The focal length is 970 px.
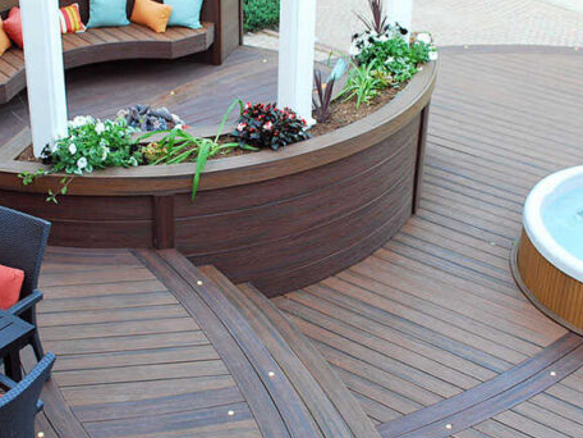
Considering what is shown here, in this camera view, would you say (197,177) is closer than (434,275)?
Yes

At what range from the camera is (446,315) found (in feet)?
22.8

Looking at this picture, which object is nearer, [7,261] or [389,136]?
[7,261]

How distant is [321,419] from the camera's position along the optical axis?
503 cm

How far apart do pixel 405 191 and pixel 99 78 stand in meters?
3.96

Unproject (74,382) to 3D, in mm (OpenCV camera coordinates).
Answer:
(-1154, 866, 5161)

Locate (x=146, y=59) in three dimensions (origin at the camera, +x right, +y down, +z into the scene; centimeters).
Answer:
(-160, -176, 1057)

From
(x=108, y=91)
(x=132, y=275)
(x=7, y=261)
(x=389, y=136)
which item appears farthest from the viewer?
(x=108, y=91)

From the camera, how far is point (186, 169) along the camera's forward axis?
620cm

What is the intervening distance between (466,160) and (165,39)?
131 inches

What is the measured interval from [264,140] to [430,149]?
2915 millimetres

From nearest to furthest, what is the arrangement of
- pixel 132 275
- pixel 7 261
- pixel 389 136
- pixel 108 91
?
pixel 7 261, pixel 132 275, pixel 389 136, pixel 108 91

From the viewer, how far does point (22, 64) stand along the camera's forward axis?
29.5 feet

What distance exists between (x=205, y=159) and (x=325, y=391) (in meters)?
1.73

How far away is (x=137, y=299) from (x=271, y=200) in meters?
1.24

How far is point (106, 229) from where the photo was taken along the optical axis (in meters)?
6.29

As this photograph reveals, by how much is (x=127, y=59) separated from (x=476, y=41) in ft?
14.6

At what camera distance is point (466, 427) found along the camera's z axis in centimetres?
593

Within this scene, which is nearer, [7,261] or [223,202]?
[7,261]

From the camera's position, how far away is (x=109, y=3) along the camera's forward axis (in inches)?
395

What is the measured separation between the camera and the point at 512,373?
644 cm

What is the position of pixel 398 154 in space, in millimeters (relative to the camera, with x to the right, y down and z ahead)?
(806, -494, 7448)

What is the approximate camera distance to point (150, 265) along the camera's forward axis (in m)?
6.21
